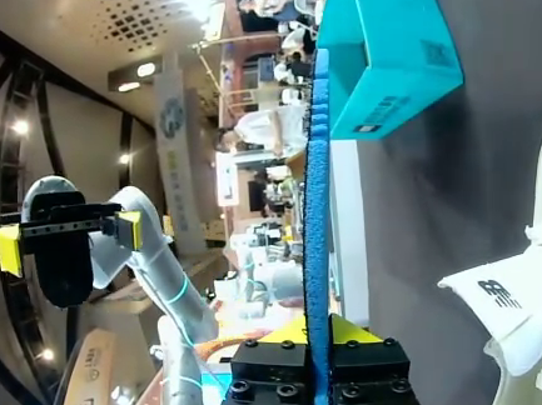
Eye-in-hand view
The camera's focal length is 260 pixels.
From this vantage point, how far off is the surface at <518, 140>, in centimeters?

The depth is 18.1 cm.

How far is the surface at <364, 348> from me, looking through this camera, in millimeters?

About 76 mm.

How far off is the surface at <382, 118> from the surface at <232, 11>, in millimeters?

approx 6145 mm

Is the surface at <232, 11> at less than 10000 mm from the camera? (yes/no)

Yes.

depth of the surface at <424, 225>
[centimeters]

Looks like 42.4 cm.

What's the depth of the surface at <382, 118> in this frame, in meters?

Around 0.443 m.

